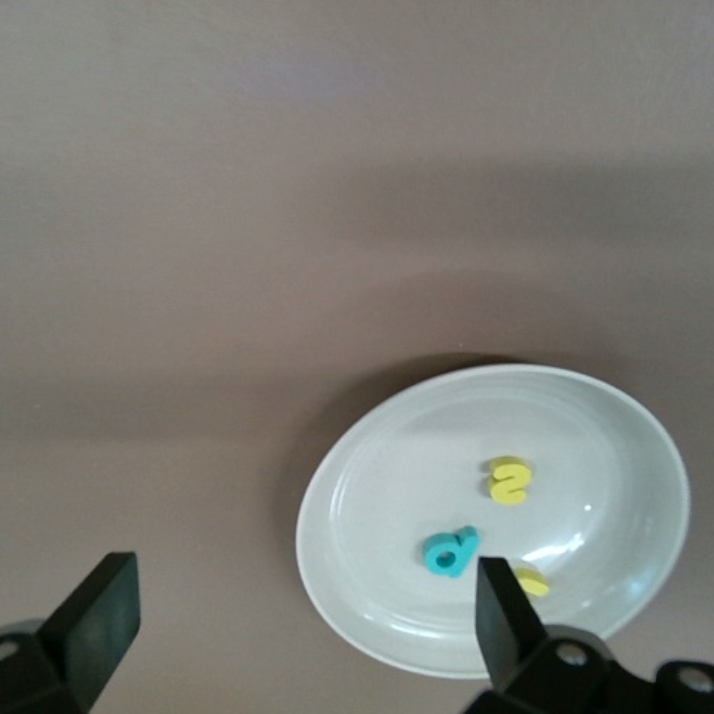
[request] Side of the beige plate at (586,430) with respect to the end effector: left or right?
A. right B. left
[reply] A. right
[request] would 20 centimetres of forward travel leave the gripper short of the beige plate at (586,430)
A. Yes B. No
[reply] B. No
